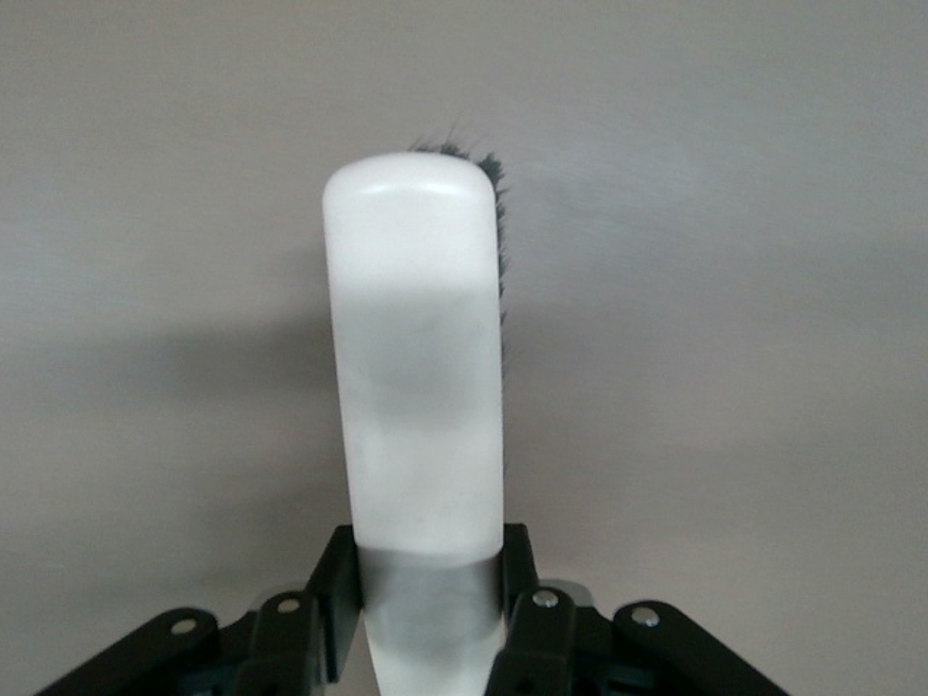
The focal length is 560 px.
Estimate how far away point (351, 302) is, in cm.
12.4
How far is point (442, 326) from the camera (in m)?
0.123
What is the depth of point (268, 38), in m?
0.195
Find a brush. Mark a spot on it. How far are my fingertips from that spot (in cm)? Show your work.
Where the fingertips would meet: pixel (430, 554), depth ≈ 16.4 cm
Brush: pixel (413, 239), depth ≈ 11.9 cm
Ahead = object depth - fingertip depth = 11.9 - 16.4 = -4.5 cm
Right of the fingertips ≈ -0.1 cm
Down from the fingertips ≈ -8.3 cm
Distance = sqrt(ahead^2 + right^2 + down^2) = sqrt((-4.5)^2 + (-0.1)^2 + (-8.3)^2) = 9.4 cm
